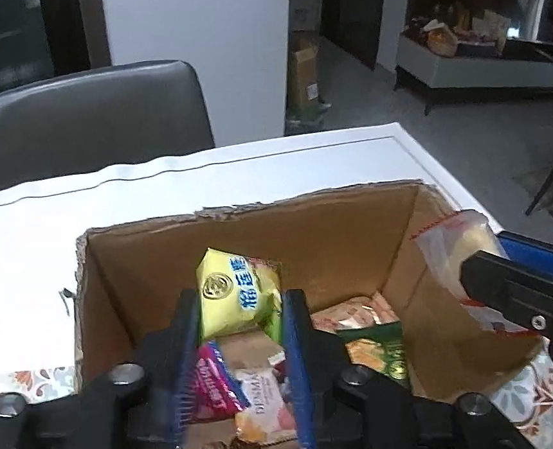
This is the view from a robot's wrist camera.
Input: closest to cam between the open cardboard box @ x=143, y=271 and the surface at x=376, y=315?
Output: the open cardboard box @ x=143, y=271
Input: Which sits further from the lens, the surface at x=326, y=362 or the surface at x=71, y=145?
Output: the surface at x=71, y=145
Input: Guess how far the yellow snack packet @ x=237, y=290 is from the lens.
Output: 11.1 cm
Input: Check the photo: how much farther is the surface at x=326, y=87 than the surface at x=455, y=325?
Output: 214.0 cm
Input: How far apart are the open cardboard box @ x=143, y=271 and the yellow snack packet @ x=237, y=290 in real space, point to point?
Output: 15.4 cm
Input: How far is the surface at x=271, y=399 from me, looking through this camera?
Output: 26.8 cm
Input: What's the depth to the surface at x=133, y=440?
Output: 6.6 cm
